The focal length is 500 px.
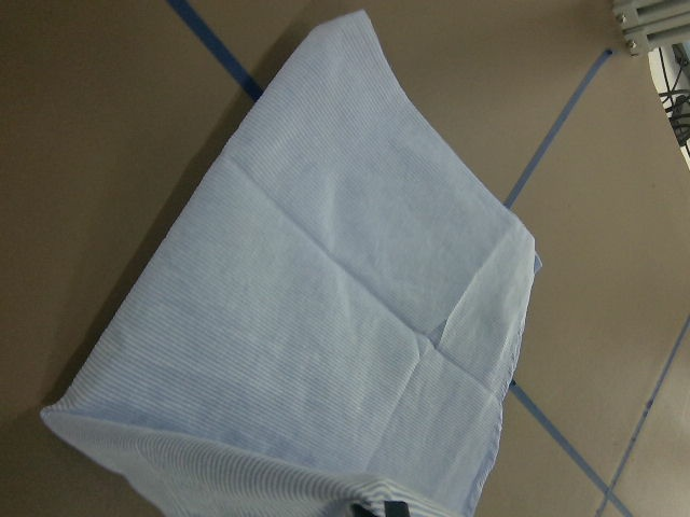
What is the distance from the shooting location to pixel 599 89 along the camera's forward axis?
540 millimetres

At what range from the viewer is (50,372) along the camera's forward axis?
280 millimetres

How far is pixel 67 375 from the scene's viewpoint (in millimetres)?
284

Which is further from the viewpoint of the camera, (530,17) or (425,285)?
(530,17)

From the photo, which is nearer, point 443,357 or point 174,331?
point 174,331

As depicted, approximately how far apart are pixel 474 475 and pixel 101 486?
0.33 metres

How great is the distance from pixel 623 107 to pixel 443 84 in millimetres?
280

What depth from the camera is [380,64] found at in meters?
0.37

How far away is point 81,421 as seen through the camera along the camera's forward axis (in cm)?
27.6

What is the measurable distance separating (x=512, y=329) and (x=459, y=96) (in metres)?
0.22

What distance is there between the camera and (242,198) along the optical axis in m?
0.33

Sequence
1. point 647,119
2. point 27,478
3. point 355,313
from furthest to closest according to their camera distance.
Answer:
point 647,119
point 355,313
point 27,478

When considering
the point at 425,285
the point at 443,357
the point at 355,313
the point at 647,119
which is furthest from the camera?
the point at 647,119

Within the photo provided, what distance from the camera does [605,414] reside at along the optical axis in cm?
60.5

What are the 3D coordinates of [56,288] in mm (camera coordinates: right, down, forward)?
(-160, 15, 278)

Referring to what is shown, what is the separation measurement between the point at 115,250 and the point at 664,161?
0.64 meters

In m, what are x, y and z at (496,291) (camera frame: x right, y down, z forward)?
(0.139, 0.028, 0.464)

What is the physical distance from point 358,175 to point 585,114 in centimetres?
30.5

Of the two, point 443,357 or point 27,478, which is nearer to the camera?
point 27,478

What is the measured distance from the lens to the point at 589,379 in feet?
1.90

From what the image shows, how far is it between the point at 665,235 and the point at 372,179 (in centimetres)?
47.9

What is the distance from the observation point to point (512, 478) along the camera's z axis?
1.696ft

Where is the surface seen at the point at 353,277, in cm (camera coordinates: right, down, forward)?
(0.6, 1.2, 38.6)
